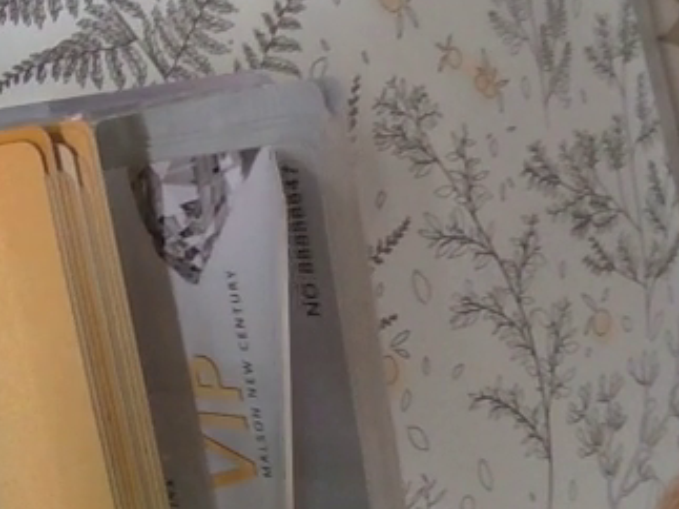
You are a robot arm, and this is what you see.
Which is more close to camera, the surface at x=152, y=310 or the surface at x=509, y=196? surface at x=152, y=310
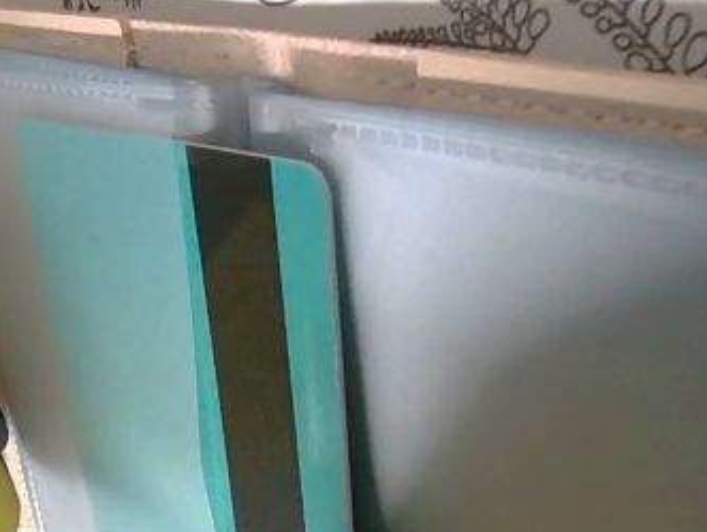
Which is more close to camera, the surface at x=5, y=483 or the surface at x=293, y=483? surface at x=293, y=483
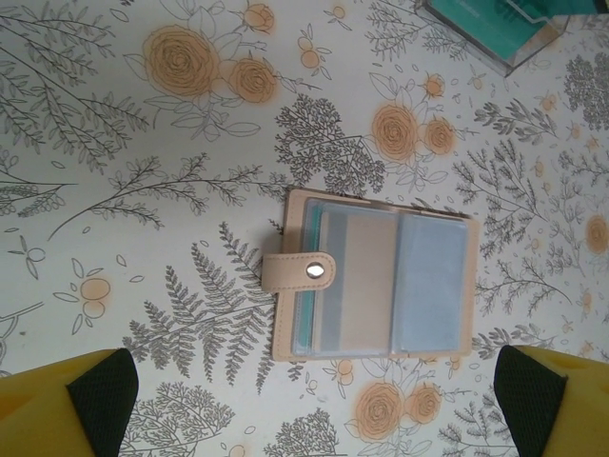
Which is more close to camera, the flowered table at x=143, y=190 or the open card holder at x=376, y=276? flowered table
